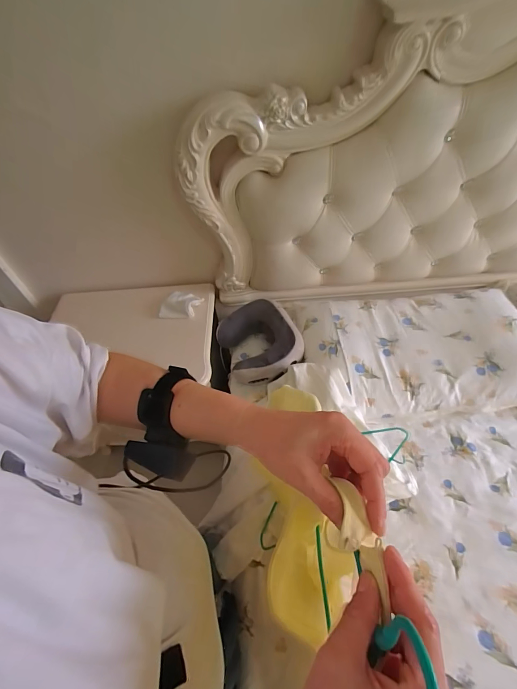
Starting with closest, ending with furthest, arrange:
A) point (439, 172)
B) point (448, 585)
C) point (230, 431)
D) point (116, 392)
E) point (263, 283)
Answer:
point (230, 431) < point (116, 392) < point (448, 585) < point (439, 172) < point (263, 283)

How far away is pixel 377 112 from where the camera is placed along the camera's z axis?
782 mm

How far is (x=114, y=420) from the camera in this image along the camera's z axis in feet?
1.222

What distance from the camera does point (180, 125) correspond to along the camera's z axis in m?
0.772

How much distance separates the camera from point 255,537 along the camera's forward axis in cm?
77.2

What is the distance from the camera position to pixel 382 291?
120.0 cm

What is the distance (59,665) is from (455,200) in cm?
116.9

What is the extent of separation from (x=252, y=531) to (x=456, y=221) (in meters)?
1.021

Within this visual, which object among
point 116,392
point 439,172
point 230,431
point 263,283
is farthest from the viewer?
point 263,283

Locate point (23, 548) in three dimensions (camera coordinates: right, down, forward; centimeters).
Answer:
(-13.1, 11.4, 18.7)

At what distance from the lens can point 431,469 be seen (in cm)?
86.9

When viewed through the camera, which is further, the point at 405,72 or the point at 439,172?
the point at 439,172

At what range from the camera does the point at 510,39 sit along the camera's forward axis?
2.355 feet

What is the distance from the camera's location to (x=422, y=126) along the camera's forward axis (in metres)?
0.801

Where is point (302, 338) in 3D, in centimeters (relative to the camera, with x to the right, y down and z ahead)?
(13.4, -2.0, 103.0)

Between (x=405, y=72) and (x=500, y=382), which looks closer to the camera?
(x=405, y=72)

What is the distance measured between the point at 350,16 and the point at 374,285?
715 millimetres

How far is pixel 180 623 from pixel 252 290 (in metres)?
0.949

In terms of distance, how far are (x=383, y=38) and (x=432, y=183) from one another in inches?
14.08

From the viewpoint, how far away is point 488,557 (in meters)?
0.746

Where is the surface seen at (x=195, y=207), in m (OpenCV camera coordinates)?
(-0.172, -0.373, 0.913)

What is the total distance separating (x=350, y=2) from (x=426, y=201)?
49.9 centimetres
